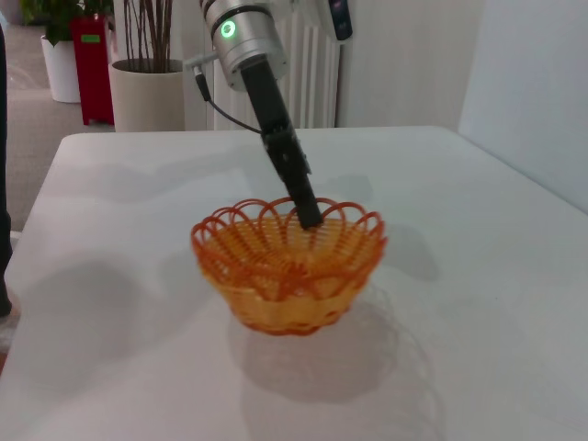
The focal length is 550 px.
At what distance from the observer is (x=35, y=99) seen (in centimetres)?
368.8

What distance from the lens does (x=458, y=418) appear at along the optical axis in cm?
33.7

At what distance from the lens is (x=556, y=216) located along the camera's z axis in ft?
2.006

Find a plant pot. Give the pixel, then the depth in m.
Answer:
(146, 93), 2.381 m

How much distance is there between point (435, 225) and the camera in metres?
0.578

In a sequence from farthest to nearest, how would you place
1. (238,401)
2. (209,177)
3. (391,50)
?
(391,50)
(209,177)
(238,401)

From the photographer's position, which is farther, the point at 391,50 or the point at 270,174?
the point at 391,50

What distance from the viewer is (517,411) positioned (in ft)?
1.131

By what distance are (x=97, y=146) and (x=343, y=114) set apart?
1.253m

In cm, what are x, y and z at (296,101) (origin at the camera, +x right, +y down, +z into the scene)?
(-1.1, -41.7, 192.9)

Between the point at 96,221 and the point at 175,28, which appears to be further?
the point at 175,28

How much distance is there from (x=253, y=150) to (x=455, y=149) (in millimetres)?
294

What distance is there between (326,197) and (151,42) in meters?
2.479

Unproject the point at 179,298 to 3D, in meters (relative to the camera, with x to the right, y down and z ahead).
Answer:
(-0.094, 0.060, 0.438)

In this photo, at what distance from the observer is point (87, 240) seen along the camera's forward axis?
1.695 feet

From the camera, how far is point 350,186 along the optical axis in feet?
2.172

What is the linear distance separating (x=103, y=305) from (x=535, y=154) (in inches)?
21.82

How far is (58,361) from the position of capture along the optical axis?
14.48 inches
